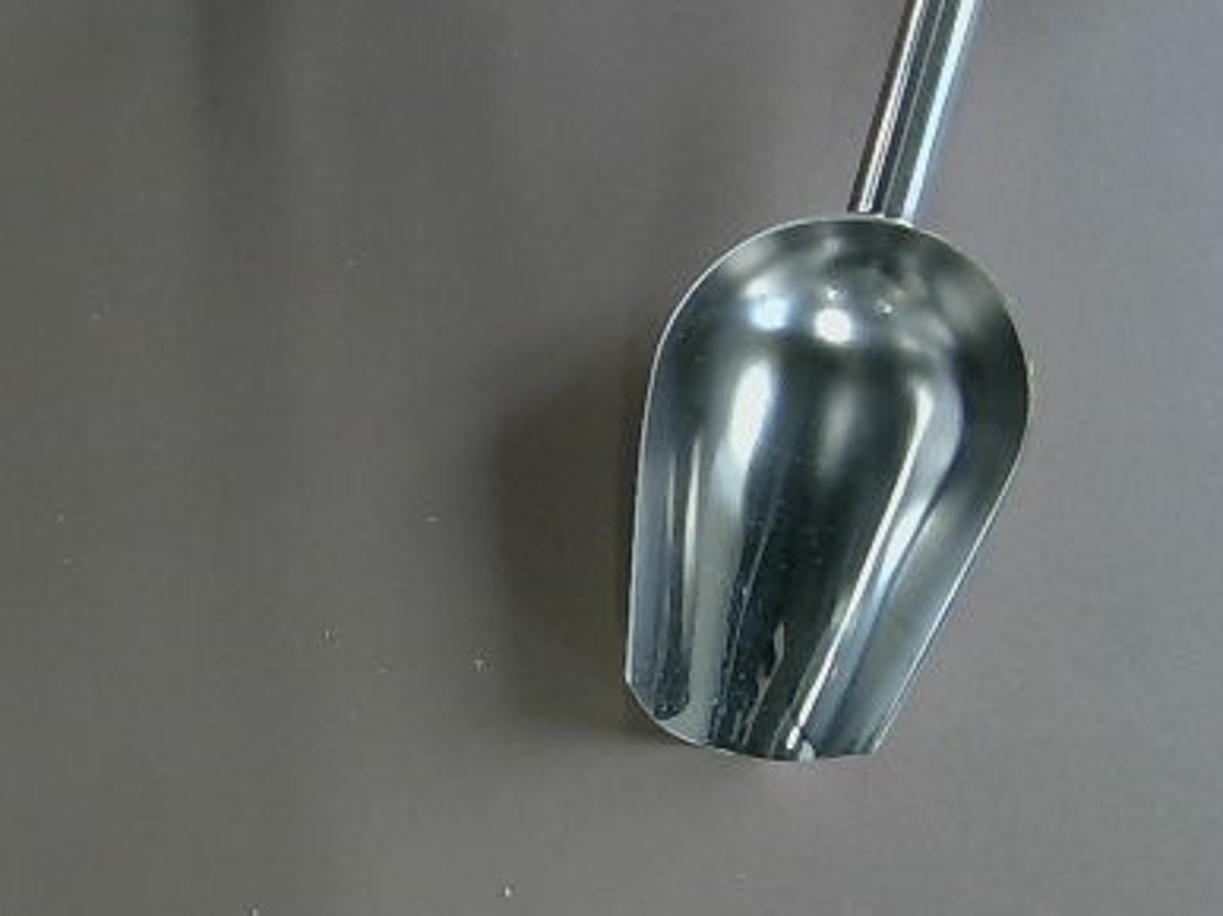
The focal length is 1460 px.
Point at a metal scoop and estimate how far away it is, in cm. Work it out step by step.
Location: (839, 393)
Opposite edges: (721, 260), (1024, 361)
Size in the image = √((1024 − 721)² + (361 − 260)²) = 319 px
Physical size ≈ 8.0 cm
Distance from the camera = focal length × physical size / size in the image = 1460 × 8.0 / 319 = 36.6 cm
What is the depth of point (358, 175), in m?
0.422
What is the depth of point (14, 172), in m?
0.424
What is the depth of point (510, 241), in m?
0.420
